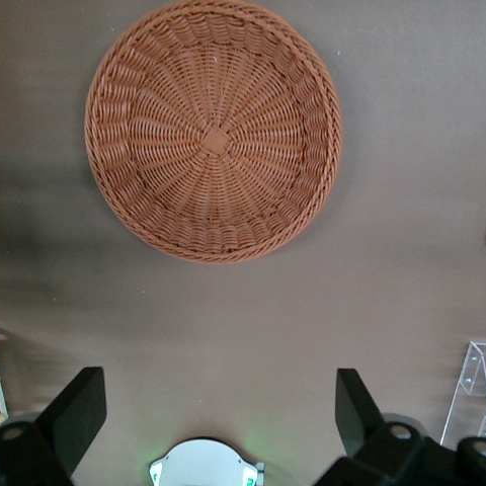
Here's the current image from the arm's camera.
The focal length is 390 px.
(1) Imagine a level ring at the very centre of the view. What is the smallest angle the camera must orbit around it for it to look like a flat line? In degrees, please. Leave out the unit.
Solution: 70
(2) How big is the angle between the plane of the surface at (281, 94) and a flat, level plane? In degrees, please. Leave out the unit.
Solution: 2
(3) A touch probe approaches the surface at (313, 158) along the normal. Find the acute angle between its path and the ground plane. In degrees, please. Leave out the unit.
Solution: 28
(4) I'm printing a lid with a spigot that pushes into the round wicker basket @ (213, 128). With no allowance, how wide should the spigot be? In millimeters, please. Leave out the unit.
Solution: 275
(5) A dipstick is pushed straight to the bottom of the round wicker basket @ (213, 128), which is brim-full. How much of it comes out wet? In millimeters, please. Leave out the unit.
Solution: 45
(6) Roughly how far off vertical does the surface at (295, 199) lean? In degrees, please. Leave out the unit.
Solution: 30
